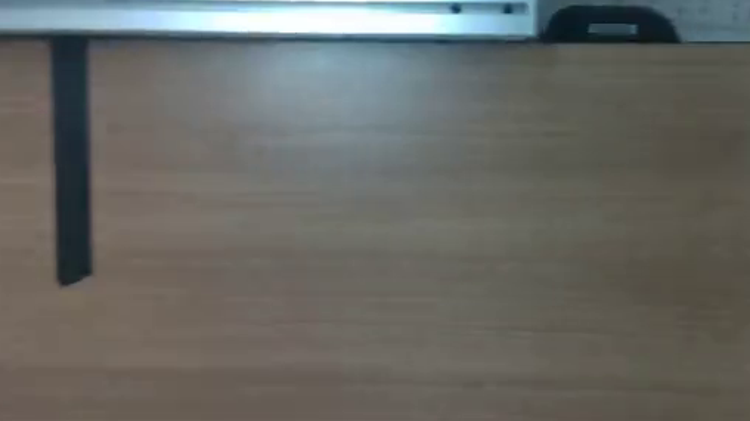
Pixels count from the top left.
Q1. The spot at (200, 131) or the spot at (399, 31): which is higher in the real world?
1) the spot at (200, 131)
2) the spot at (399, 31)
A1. 2)

